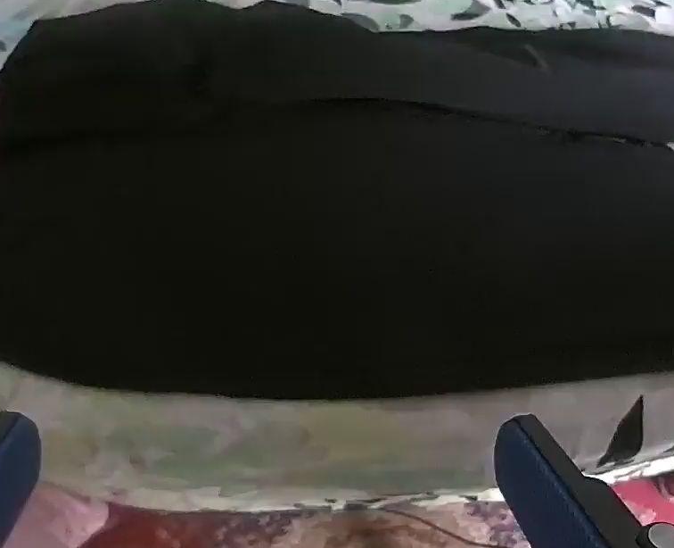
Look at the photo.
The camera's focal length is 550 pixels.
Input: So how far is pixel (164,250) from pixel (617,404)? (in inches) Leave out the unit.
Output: 11.6
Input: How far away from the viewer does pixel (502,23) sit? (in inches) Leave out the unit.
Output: 18.6
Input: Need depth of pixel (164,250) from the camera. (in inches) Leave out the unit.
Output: 13.0
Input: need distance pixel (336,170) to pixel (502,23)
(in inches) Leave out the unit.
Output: 10.3
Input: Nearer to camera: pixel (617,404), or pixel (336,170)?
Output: pixel (617,404)
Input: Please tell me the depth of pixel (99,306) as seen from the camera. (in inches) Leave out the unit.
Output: 12.2
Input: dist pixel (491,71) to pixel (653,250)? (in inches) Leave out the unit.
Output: 6.7
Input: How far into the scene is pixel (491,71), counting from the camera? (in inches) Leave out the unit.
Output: 14.6
